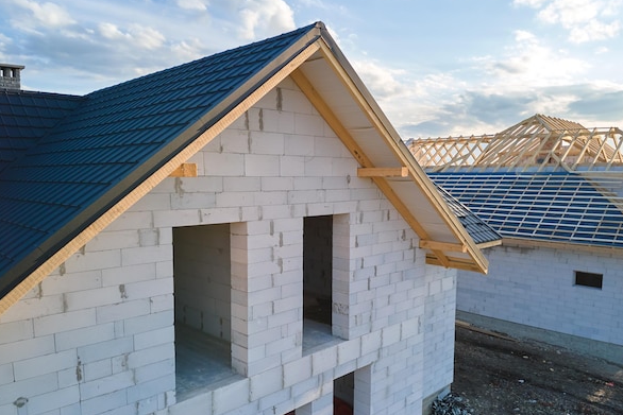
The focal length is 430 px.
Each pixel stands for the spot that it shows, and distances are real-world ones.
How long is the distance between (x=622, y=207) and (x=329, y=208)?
13.2 m

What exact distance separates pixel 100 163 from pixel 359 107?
3.18 m

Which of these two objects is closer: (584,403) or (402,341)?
(402,341)

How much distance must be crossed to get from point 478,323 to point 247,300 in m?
13.2

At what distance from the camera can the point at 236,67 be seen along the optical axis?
16.2ft

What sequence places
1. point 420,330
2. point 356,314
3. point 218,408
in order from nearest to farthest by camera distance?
point 218,408
point 356,314
point 420,330

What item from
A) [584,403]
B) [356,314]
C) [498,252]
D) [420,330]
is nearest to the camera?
[356,314]

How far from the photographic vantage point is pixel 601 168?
15.8 metres

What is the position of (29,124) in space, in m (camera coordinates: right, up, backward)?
(-4.47, 1.31, -6.81)

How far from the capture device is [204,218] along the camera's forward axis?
5062 mm

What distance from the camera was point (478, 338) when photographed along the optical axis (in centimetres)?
1528

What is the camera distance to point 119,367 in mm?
4488

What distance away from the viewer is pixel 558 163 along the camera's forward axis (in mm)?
17209

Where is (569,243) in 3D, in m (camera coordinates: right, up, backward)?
(8.14, -1.14, -13.73)

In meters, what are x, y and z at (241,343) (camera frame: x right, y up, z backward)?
(-0.91, -1.78, -5.67)

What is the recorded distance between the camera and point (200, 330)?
7755 mm

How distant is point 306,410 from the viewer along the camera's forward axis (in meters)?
6.66

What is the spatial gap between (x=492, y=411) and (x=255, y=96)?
32.1ft

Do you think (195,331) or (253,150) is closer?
(253,150)

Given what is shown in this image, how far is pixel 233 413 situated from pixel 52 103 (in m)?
6.02

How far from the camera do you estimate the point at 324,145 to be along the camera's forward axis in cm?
633

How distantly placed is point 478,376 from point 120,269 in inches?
436

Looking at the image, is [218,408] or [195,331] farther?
[195,331]
